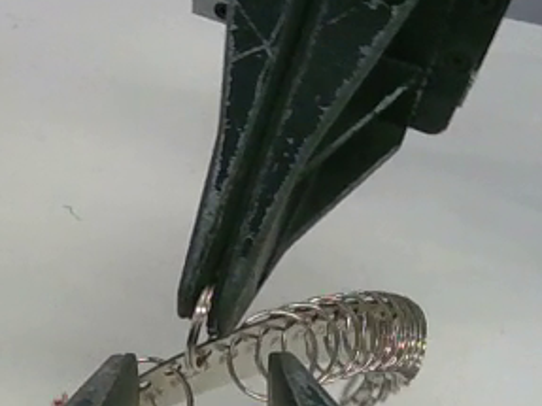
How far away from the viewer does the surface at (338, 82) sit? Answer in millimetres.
147 millimetres
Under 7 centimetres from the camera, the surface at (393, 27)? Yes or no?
no
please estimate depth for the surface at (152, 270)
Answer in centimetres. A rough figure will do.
41 centimetres
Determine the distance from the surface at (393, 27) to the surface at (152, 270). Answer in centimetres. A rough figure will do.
29 centimetres
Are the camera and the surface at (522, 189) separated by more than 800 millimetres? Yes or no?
no
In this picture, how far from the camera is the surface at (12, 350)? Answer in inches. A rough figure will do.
14 inches
